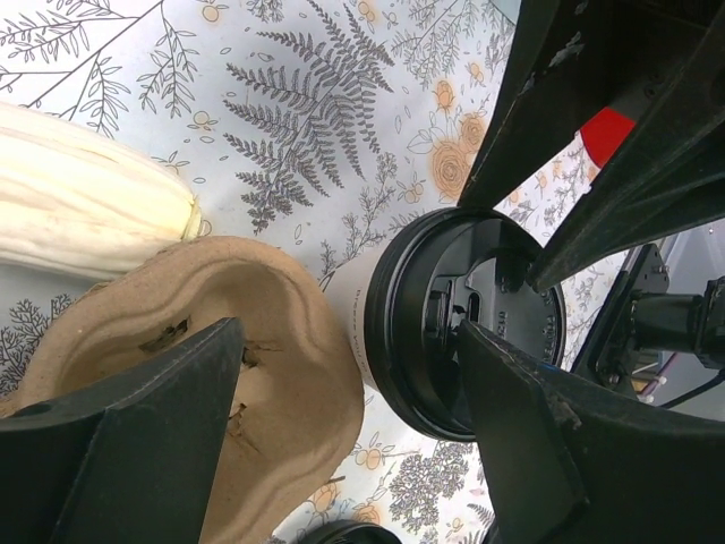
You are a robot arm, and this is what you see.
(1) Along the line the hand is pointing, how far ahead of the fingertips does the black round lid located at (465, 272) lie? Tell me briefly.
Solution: I'd say 0.018 metres.
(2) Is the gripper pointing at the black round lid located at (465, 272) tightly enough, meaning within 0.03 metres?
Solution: Nope
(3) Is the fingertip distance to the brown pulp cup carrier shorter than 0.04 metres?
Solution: Nope
